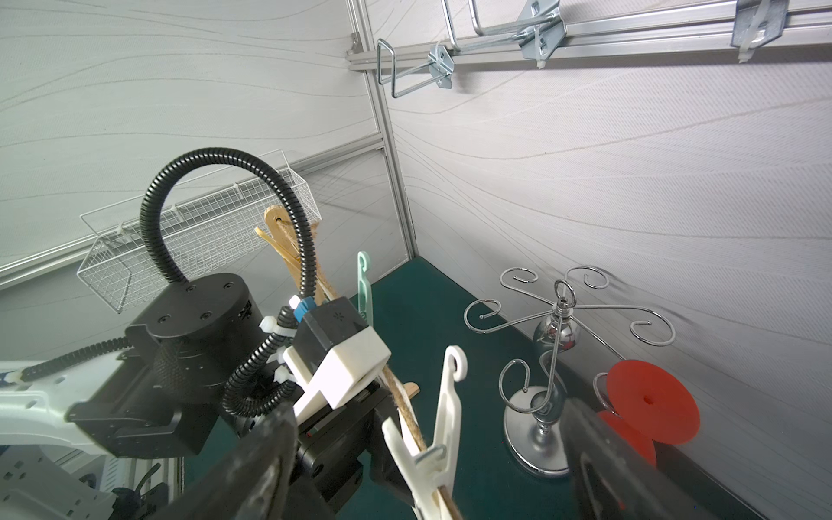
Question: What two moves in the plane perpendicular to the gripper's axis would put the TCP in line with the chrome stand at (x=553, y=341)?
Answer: right by 168 mm and down by 186 mm

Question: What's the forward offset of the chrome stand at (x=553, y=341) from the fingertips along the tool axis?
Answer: 240 mm

